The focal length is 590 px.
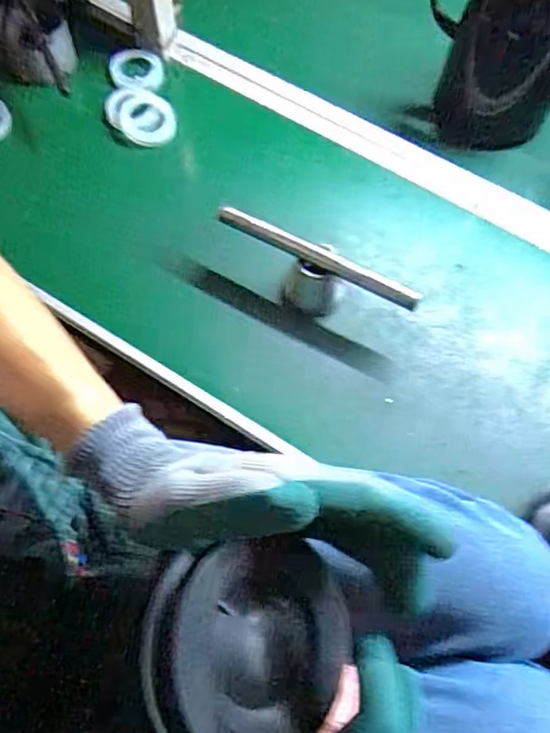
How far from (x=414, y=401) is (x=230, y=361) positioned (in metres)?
0.179

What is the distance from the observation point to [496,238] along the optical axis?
62.8cm

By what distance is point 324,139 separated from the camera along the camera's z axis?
68.8cm

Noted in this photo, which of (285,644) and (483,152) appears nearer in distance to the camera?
(285,644)

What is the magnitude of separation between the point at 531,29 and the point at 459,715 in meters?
0.638

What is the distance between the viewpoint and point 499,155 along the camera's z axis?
0.697 m

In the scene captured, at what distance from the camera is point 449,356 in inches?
22.61

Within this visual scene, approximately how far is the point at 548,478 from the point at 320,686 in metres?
0.310

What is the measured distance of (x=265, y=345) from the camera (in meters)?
0.579

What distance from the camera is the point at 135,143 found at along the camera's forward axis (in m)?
0.659

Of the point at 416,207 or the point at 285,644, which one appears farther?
the point at 416,207

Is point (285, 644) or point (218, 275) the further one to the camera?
point (218, 275)

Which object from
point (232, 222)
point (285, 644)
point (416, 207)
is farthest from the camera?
point (416, 207)

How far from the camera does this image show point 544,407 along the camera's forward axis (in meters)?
0.551

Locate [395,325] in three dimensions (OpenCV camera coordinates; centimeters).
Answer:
(12.0, -3.9, 58.5)

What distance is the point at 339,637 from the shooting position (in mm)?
336

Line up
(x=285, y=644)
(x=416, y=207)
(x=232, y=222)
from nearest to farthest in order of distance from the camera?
(x=285, y=644)
(x=232, y=222)
(x=416, y=207)

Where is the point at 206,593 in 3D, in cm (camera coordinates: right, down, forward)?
(-3.3, 11.0, 28.3)

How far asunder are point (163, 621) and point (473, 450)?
1.159 feet

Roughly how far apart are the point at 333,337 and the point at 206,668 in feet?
1.179

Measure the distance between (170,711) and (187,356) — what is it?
366 millimetres

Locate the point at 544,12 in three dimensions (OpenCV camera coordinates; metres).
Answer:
(0.271, -0.353, 0.598)

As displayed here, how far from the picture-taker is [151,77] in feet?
2.245
